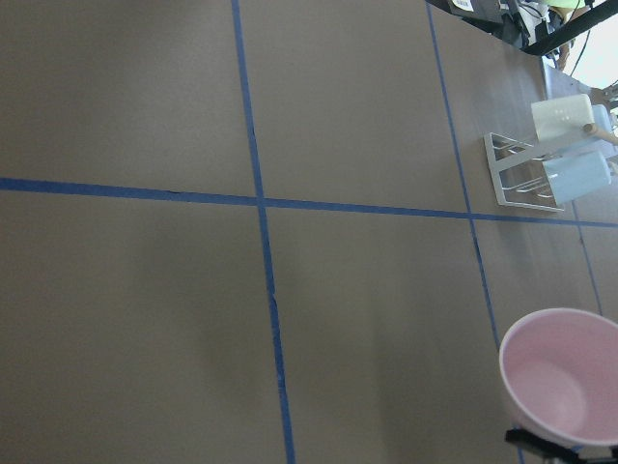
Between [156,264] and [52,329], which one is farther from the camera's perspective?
[156,264]

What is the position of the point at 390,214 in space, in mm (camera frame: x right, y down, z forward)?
(111, -28, 614)

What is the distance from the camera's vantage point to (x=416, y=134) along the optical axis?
0.69 metres

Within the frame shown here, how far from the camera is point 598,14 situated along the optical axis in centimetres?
105.5

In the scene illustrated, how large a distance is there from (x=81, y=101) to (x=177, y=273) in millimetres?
176

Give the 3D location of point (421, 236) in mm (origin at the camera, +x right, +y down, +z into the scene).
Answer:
(160, 2, 642)

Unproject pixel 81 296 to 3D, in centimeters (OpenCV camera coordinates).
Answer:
(-18.5, 5.0, 36.5)

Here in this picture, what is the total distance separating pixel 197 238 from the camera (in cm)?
43.7

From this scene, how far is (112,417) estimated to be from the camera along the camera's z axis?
0.36m

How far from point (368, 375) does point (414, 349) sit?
8.8 centimetres

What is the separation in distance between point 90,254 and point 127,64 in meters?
0.19

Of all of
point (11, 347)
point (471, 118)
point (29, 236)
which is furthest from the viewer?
point (471, 118)

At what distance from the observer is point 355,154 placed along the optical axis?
600mm

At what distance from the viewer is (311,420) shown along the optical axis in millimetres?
463

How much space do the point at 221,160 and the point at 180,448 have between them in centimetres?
27.6

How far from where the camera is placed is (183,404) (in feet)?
1.29

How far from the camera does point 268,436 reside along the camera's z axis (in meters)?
0.43

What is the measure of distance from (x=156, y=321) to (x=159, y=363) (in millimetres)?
36

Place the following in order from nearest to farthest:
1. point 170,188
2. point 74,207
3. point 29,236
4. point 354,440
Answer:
1. point 29,236
2. point 74,207
3. point 170,188
4. point 354,440

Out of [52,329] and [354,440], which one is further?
[354,440]

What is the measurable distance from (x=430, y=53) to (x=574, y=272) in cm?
52.2

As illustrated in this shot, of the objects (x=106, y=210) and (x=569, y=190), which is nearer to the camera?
(x=106, y=210)

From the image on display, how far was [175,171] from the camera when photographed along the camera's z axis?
43.9cm
